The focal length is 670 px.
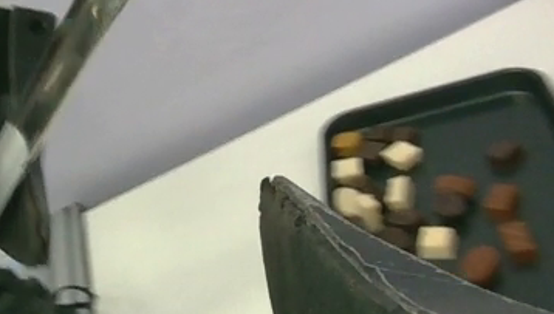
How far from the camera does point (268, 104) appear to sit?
95.4cm

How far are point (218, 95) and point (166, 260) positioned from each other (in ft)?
0.850

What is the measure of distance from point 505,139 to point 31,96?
24.65 inches

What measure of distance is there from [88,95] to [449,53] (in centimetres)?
46.6

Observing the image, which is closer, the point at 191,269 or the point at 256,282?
the point at 256,282

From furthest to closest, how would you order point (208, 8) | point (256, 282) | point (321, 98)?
point (321, 98), point (208, 8), point (256, 282)

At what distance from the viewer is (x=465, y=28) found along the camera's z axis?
946mm

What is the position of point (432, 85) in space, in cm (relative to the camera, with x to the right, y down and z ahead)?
(18.1, -8.7, 86.2)

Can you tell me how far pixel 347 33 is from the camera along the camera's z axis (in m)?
0.936

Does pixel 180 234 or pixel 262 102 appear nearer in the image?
pixel 180 234

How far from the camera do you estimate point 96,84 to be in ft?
2.807

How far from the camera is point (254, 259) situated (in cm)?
72.6

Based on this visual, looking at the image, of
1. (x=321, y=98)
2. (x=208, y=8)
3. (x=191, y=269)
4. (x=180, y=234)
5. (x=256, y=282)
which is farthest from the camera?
(x=321, y=98)

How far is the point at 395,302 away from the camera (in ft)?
0.277

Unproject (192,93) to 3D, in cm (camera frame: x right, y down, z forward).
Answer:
(-11.6, -8.6, 90.8)

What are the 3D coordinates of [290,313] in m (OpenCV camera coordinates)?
(0.002, 0.028, 0.126)

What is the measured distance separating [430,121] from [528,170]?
0.444ft

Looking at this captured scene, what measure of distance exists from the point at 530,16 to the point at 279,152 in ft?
1.175

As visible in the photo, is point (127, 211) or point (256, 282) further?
point (127, 211)

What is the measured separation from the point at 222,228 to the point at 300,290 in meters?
0.671

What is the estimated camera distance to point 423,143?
2.572ft

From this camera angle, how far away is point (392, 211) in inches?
27.49

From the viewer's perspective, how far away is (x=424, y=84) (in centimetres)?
87.4
